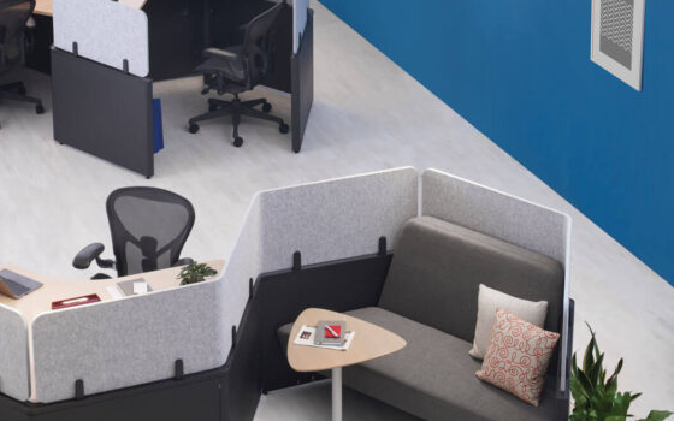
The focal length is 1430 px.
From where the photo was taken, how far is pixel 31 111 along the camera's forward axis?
31.4ft

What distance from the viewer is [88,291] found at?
6.01m

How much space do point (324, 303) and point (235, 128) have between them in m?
2.73

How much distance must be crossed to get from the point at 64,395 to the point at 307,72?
13.7ft

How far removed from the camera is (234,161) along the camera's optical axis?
894cm

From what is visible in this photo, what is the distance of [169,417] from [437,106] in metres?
4.52

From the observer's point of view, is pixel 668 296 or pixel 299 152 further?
pixel 299 152

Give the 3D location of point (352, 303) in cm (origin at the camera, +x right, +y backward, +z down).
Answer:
(7, -673, 44)

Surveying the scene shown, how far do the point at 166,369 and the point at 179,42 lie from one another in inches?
185

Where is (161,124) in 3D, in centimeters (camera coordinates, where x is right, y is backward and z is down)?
(-113, -914, -56)

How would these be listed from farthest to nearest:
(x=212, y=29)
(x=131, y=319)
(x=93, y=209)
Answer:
(x=212, y=29)
(x=93, y=209)
(x=131, y=319)

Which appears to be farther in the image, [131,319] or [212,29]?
[212,29]

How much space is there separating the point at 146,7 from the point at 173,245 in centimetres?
366

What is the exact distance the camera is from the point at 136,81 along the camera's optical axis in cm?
843

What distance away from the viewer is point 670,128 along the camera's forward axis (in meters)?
7.42

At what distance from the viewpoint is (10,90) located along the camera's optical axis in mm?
9625

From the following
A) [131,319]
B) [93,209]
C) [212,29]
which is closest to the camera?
[131,319]

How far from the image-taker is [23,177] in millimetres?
8643

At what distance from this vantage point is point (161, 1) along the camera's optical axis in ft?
32.2

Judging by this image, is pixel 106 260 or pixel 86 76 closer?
pixel 106 260

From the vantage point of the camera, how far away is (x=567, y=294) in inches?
240

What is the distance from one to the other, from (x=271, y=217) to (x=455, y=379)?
3.58 ft

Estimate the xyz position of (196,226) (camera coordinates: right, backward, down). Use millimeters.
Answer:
(-802, -8126, 93)
